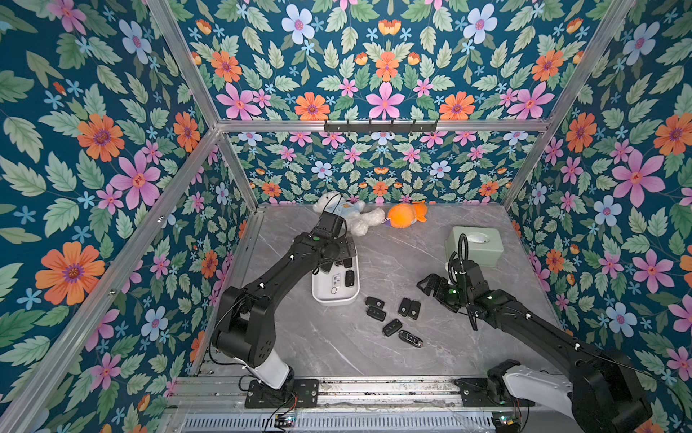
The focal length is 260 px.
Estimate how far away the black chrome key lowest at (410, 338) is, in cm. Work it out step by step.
Opposite edges: (398, 331), (422, 345)
Physical size ≈ 8.6 cm
Apparent size = sqrt((422 - 398)^2 + (345 - 331)^2) = 28 px
Distance from the camera = focal length * physical size / apparent size = 260 * 8.6 / 28 = 79.9 cm
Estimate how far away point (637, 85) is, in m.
0.663
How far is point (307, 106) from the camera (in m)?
0.908
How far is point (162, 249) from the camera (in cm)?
73.5
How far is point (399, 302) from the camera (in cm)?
92.5
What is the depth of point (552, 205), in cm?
96.4
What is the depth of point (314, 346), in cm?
84.3
